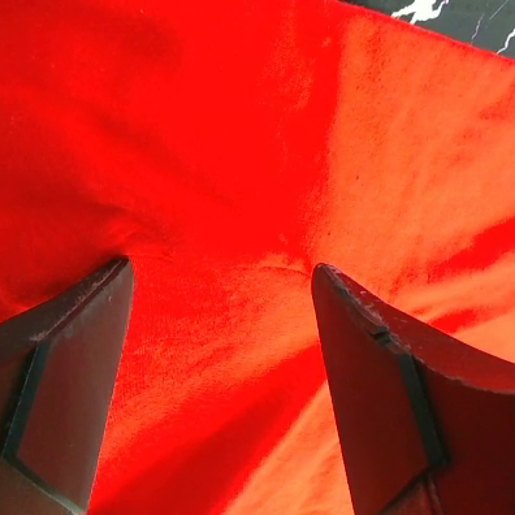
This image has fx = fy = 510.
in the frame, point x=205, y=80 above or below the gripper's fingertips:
above
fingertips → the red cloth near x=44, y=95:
0.068 meters
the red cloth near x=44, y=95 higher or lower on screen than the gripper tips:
higher
